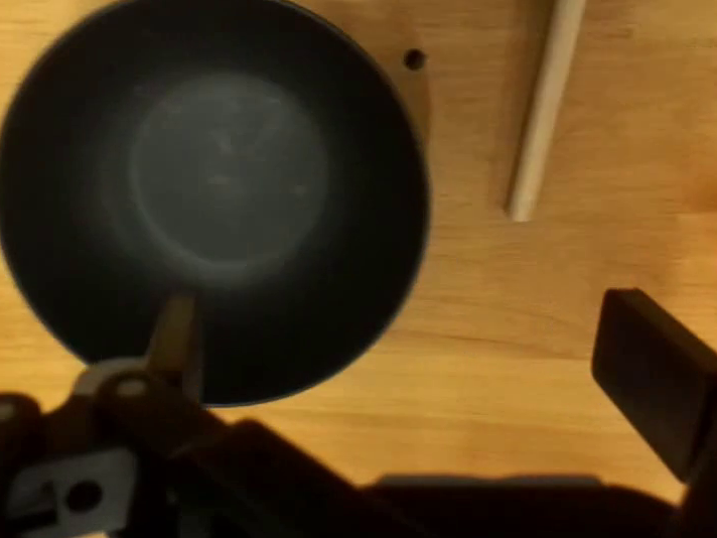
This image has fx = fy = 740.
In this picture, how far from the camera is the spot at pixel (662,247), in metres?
0.370
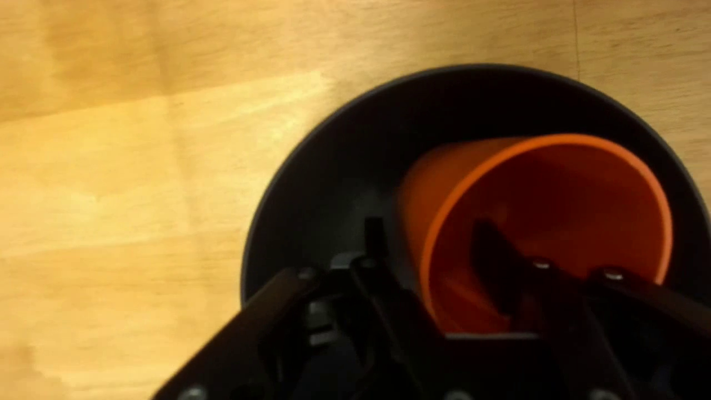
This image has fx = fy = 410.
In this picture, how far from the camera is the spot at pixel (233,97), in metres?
0.218
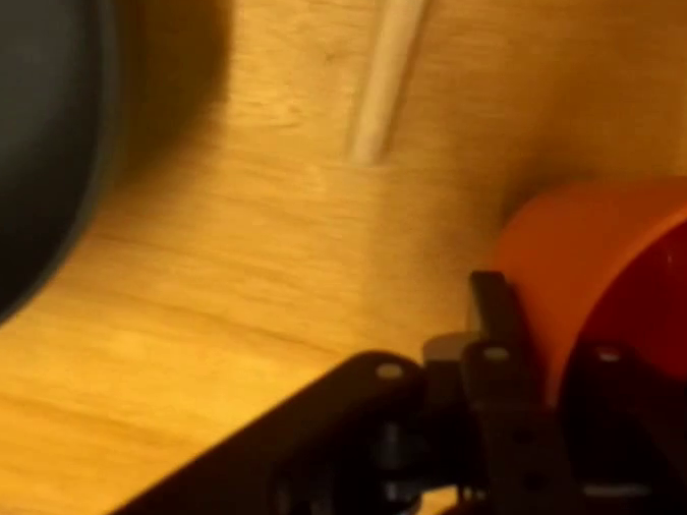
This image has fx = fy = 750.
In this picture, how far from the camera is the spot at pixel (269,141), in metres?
0.233
